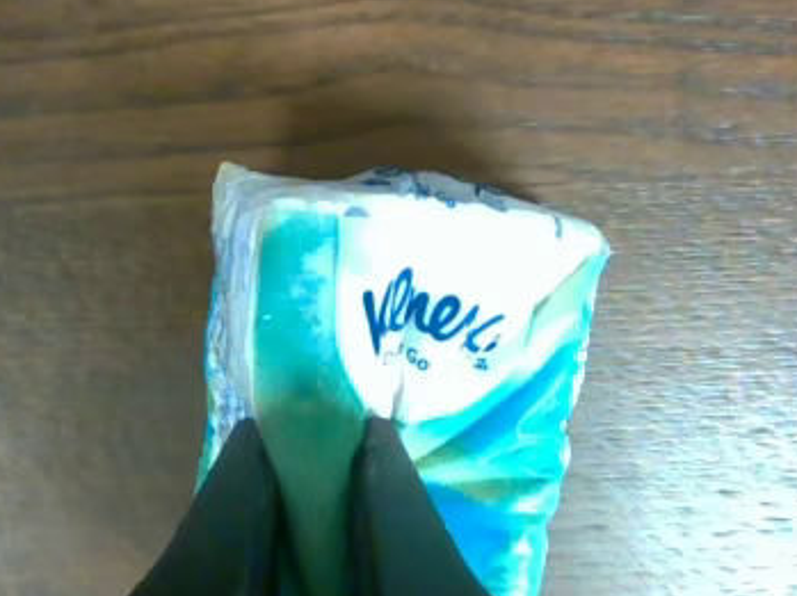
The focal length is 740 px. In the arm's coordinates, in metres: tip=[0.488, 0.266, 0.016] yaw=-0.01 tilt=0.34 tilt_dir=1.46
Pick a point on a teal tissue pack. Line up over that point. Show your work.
Teal tissue pack: pixel (467, 350)
Spot straight below the gripper: (309, 460)
Gap right in the picture ~ 0.020 m
Gap up in the picture ~ 0.015 m
Picture right, in the arm's axes = (cos(yaw), sin(yaw)) = (cos(-0.01), sin(-0.01)) = (1.000, -0.010)
Picture up, in the arm's axes = (-sin(yaw), cos(yaw)) = (0.010, 1.000)
Move = gap right * picture right + gap up * picture up = 0.020 * (1.000, -0.010) + 0.015 * (0.010, 1.000) = (0.020, 0.015) m
Target = tip + move = (0.488, 0.266) + (0.020, 0.015) = (0.508, 0.281) m
Length of the move = sqrt(0.020**2 + 0.015**2) = 0.025 m
Lined up before the move (within 0.02 m)? 0.025 >= 0.02, so no
